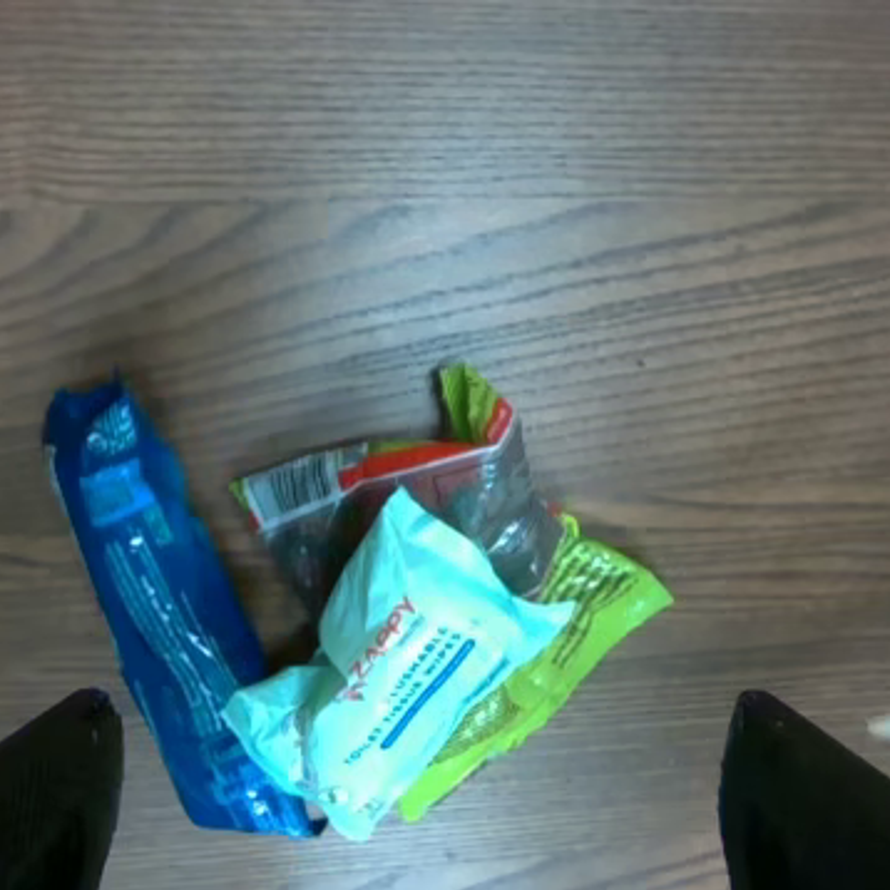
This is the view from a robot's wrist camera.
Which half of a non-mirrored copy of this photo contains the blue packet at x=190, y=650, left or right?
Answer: left
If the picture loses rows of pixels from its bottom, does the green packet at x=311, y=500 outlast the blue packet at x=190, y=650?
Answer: yes
